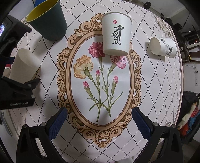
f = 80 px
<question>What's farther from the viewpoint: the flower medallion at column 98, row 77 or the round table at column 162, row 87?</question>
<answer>The round table, by depth.</answer>
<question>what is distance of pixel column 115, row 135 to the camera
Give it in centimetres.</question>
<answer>Depth: 19.2cm.</answer>
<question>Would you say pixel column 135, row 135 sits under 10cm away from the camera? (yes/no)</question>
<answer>no</answer>
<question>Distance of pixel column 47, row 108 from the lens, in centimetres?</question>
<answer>Somewhere near 15.8cm.</answer>
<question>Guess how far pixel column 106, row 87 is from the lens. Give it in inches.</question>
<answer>Roughly 7.0in from the viewpoint.</answer>
